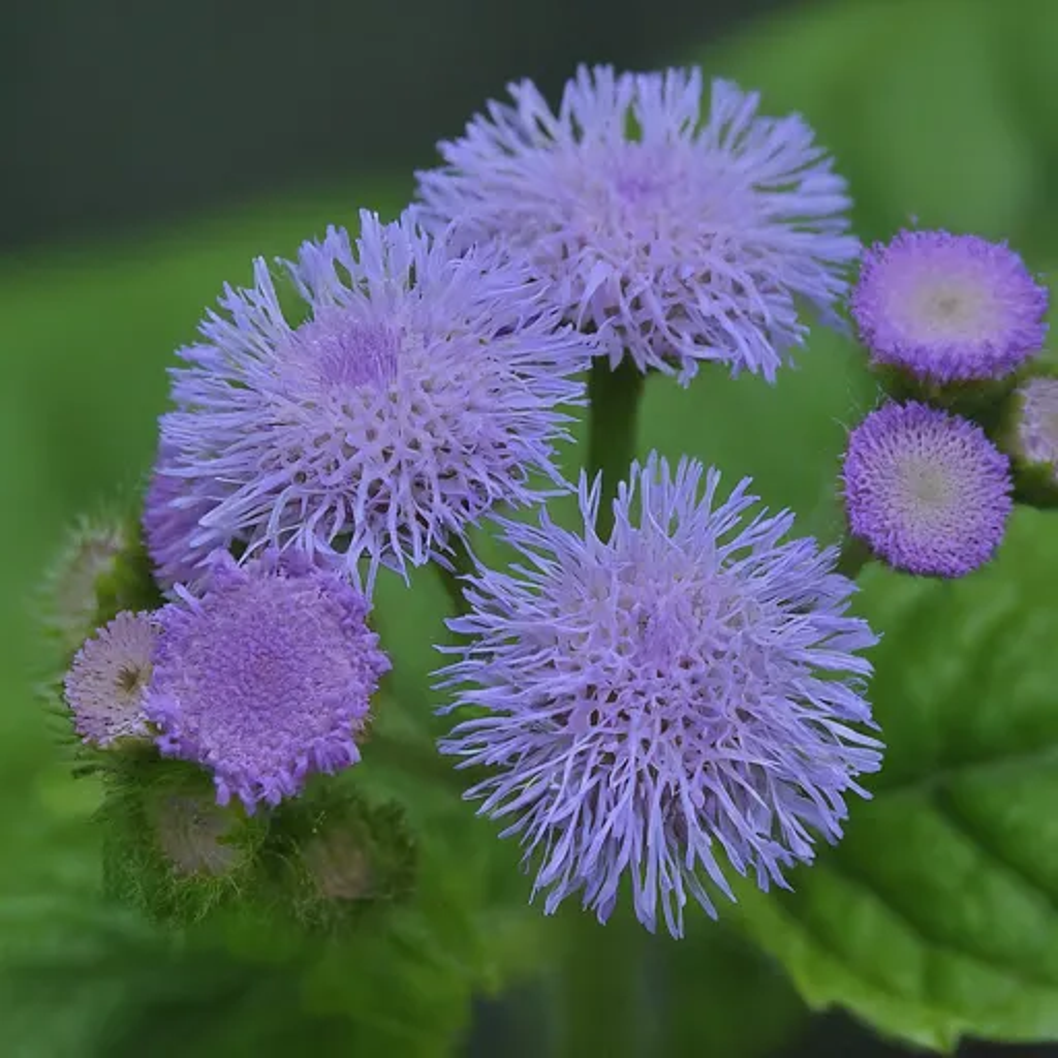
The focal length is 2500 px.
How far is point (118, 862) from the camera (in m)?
0.07
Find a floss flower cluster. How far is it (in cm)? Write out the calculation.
Pixel: (468, 424)
Edge pixels: (120, 771), (980, 242)
Span in the image = sqrt((980 - 120)**2 + (771 - 242)**2) = 1010 px
Actual span ~ 2.7 cm
Depth = focal length * actual span / span in the image = 2500 * 2.7 / 1010 = 6.7 cm
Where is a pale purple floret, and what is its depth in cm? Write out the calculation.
Pixel: (664, 697)
Edge pixels: (635, 912), (693, 461)
Span in the image = sqrt((693 - 635)**2 + (912 - 461)**2) = 455 px
Actual span ~ 1.2 cm
Depth = focal length * actual span / span in the image = 2500 * 1.2 / 455 = 6.6 cm
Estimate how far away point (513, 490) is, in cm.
6.7
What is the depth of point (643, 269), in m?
0.07
